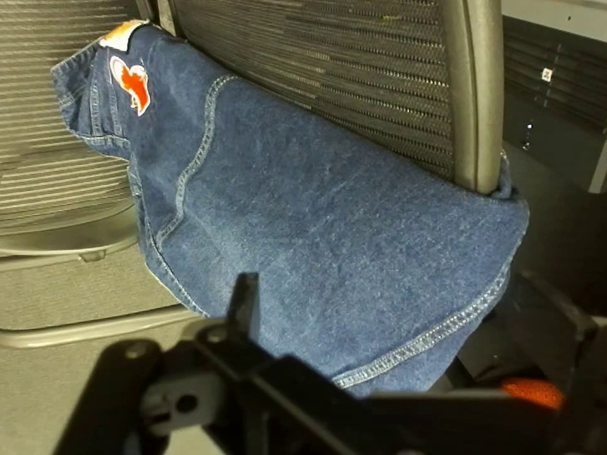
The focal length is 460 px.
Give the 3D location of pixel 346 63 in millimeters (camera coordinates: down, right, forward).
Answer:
(-108, 28, 307)

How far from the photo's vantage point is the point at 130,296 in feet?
4.73

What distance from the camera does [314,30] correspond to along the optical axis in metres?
0.32

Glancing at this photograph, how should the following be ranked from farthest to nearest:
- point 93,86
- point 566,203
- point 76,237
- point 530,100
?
point 566,203 → point 530,100 → point 76,237 → point 93,86

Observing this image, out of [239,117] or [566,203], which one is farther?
[566,203]

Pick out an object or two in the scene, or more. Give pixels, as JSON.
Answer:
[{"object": "mesh seat", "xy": [0, 114]}]

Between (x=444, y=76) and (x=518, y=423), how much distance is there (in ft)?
0.68

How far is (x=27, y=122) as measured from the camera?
69.7cm

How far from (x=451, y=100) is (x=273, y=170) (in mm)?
161

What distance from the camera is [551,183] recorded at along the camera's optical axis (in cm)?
154.1

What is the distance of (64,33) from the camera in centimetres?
64.7

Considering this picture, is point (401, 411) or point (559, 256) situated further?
point (559, 256)

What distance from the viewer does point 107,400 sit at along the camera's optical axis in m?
0.09

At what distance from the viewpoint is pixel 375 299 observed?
0.34 metres

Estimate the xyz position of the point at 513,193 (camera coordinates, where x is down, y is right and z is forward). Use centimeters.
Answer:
(-2.1, 13.0, 29.2)

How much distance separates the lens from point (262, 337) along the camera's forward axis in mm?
465

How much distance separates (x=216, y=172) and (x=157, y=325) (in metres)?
0.29

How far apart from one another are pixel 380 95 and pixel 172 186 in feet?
0.92
